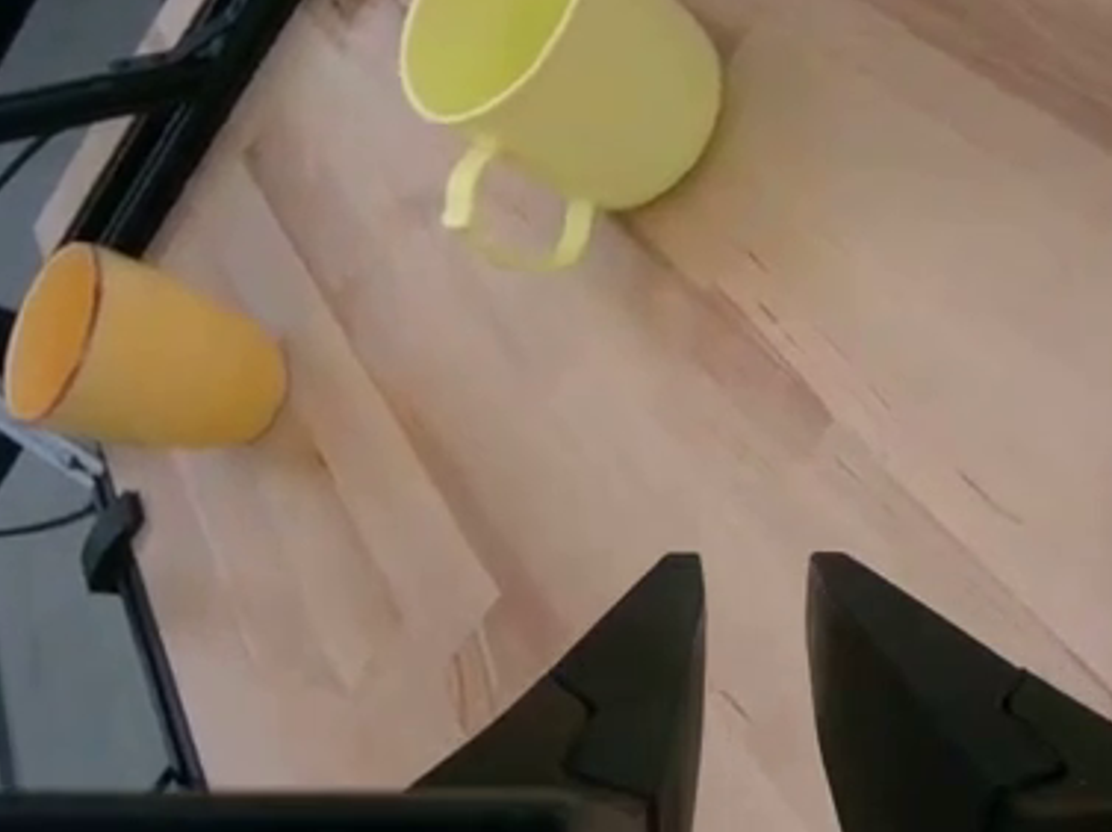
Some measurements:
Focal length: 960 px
If the arm must grab whichever item is horizontally nearer the left edge of the image, which does it take, the orange cup or the looped handle?
[A] the orange cup [B] the looped handle

A

For someone opposite the camera, to bring the looped handle closer to the orange cup, should I say move it to your right or left?
[A] right [B] left

A

Imagine walking toward the camera from a point far beyond both objects along its line of sight. Which would you reach second, the orange cup or the yellow-green mug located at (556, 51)?
[A] the yellow-green mug [B] the orange cup

A

Towing the orange cup and the yellow-green mug away from the lens together, is the yellow-green mug the trailing one?
[A] no [B] yes

B

If you crop this photo from the top edge downward, is the looped handle the last of the two to be cut away, compared with the yellow-green mug?
[A] yes [B] no

A

